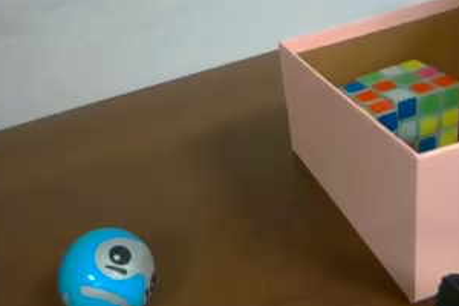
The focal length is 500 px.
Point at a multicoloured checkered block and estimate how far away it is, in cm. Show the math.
Position in the image: (409, 95)
Edge pixels: (380, 71), (458, 132)
Apparent size = sqrt((458 - 380)^2 + (132 - 71)^2) = 99 px
True size ≈ 7.6 cm
Depth = focal length * true size / apparent size = 500 * 7.6 / 99 = 38.4 cm
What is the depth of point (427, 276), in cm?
27.1
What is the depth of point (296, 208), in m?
0.375
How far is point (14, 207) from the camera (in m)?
0.455
